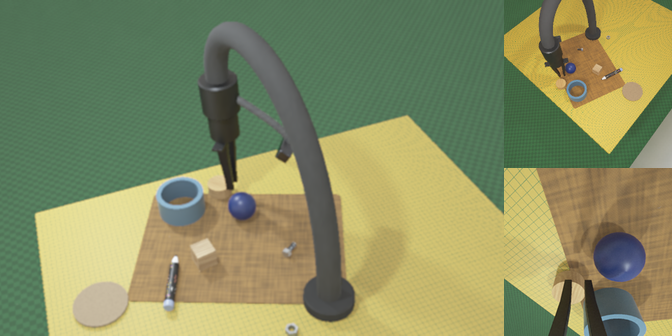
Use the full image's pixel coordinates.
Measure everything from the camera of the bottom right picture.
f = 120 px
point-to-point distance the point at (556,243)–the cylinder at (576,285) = 6.7 centimetres
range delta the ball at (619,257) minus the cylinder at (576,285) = -5.5 centimetres
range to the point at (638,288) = 21.5 centimetres
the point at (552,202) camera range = 13.7 centimetres
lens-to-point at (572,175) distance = 12.6 centimetres
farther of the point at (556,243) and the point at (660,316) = the point at (660,316)
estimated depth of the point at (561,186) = 13.0 centimetres
